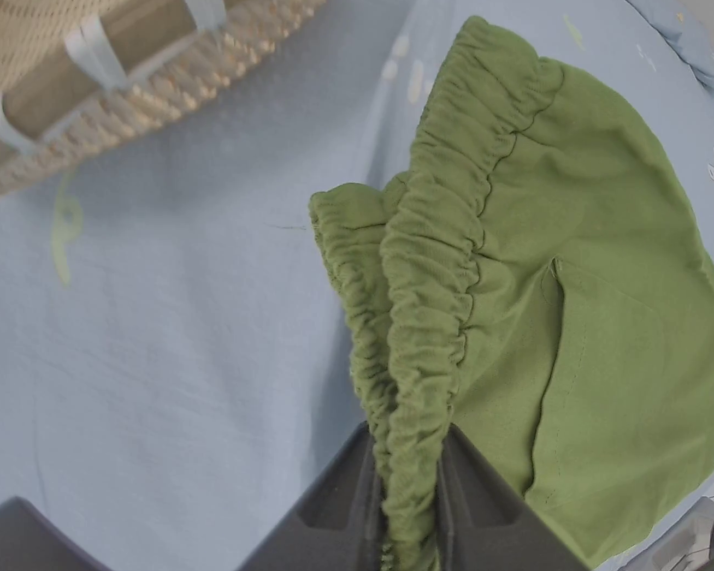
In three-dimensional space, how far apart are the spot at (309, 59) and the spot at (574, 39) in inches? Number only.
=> 10.2
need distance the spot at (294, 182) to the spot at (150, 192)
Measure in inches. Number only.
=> 2.5
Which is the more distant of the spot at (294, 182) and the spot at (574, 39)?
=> spot at (574, 39)
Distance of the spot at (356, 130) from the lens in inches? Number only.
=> 4.8
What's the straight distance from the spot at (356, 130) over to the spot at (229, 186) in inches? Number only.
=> 2.4
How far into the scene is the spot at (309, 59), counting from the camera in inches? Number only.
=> 4.7
